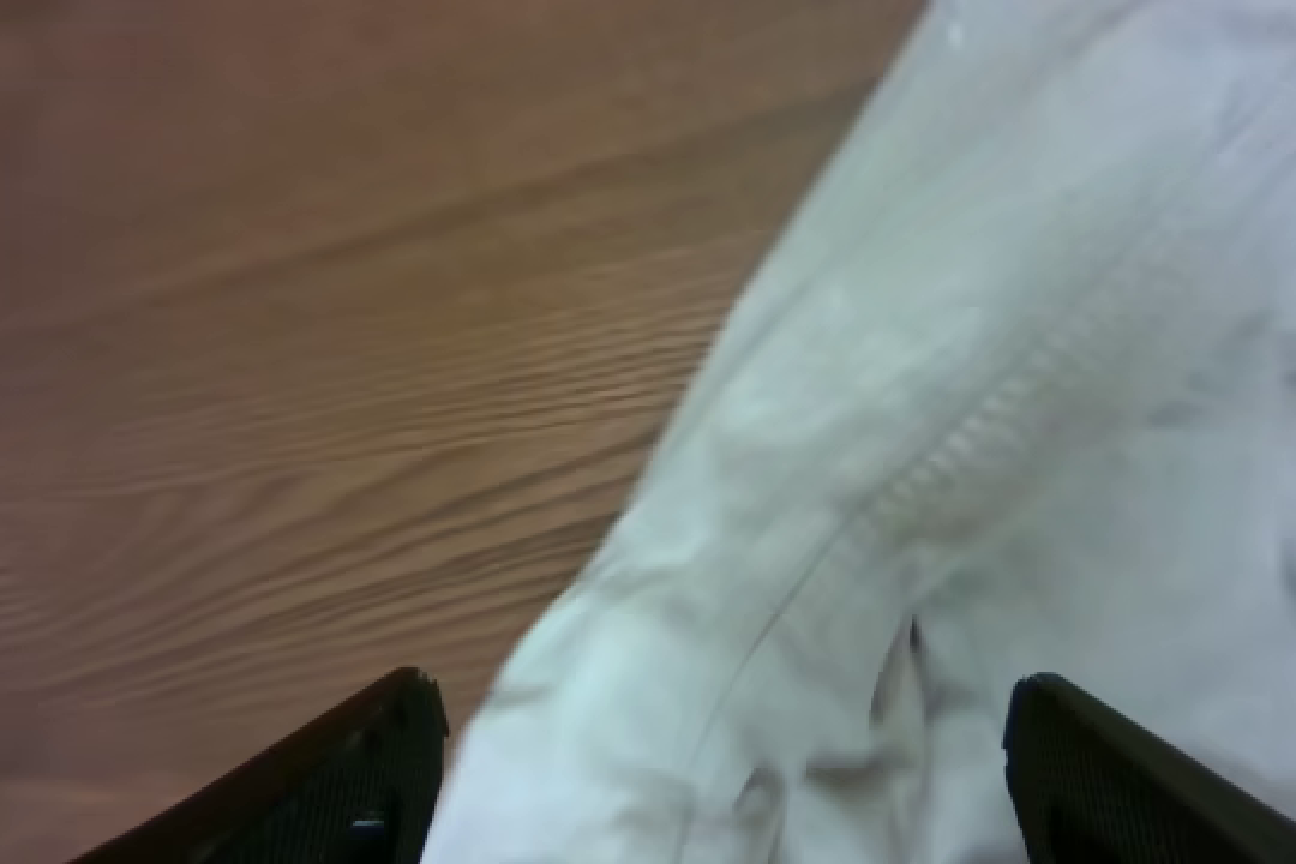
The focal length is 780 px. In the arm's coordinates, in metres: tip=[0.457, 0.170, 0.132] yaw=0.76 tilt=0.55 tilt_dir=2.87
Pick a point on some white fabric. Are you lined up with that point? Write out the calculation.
White fabric: at (1078, 442)
Where the gripper would land: (870, 563)
Gap right in the picture ≈ 0.056 m
Gap up in the picture ≈ 0.036 m
Picture right, in the arm's axes = (cos(yaw), sin(yaw)) = (cos(0.76), sin(0.76)) = (0.725, 0.689)
Picture up, in the arm's axes = (-sin(yaw), cos(yaw)) = (-0.689, 0.725)
Move = gap right · picture right + gap up · picture up = 0.056 · (0.725, 0.689) + 0.036 · (-0.689, 0.725) = (0.016, 0.065) m
Target = tip + move = (0.457, 0.170) + (0.016, 0.065) = (0.473, 0.235) m
Length of the move = √(0.016² + 0.065²) = 0.067 m
Lined up (within 0.02 m)? 0.067 ≥ 0.02, so no
